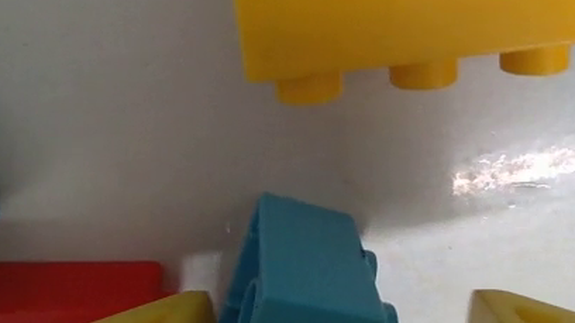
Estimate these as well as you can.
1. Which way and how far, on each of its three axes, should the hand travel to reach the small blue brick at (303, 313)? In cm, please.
Left: 0.5 centimetres, up: 1.4 centimetres, back: 1.2 centimetres
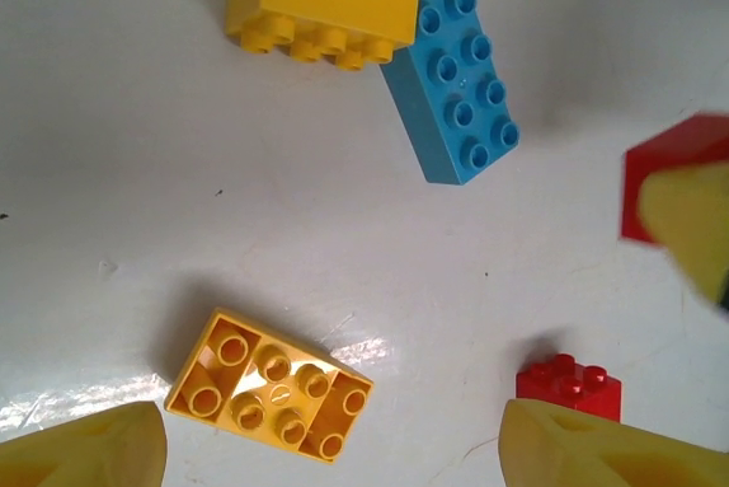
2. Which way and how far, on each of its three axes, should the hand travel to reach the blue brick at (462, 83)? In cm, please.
Right: 4.5 centimetres, up: 4.7 centimetres, forward: 10.7 centimetres
